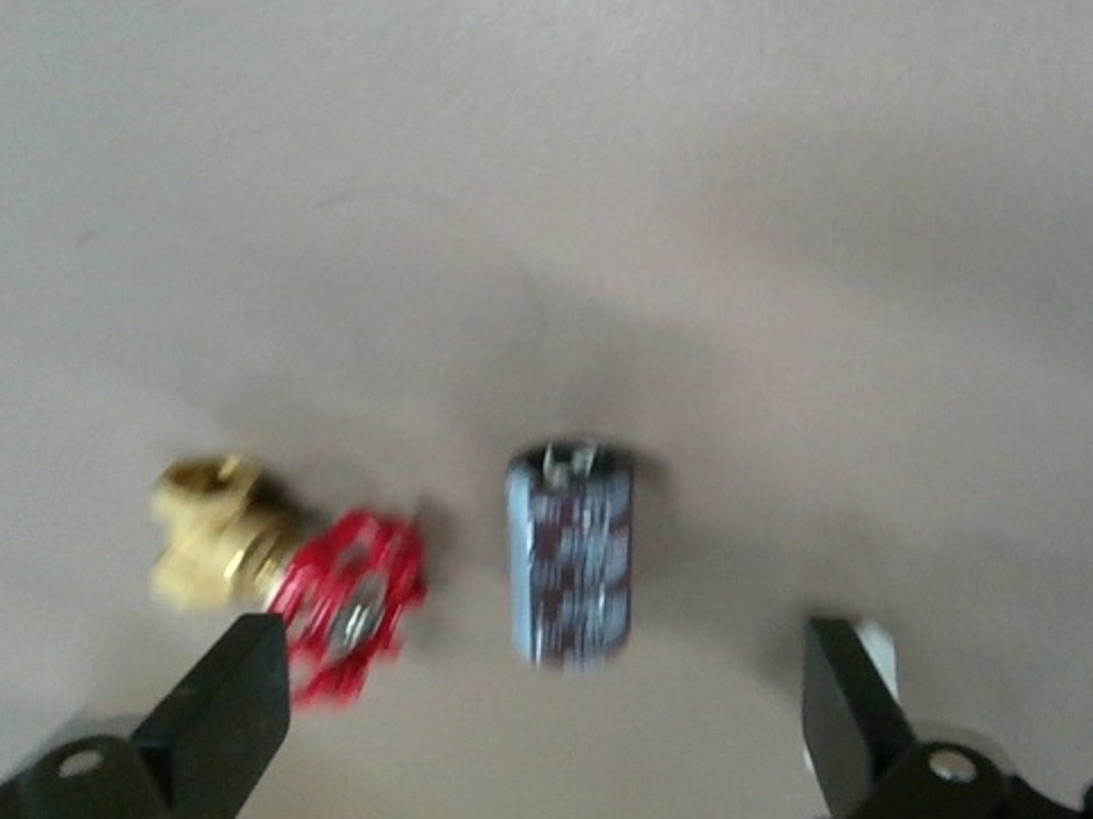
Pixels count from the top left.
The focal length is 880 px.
(1) Give your best guess for how wide the capacitor near x=573, y=553 is.
Solution: 30 millimetres
(2) How long do you think the capacitor near x=573, y=553 is?
Solution: 53 millimetres
(3) From this vantage point, how far off is the red-handled brass valve near x=295, y=580?
Solution: 198 millimetres
(4) How far is the capacitor near x=573, y=553 located from the red-handled brass valve near x=295, y=580?
Solution: 63 millimetres
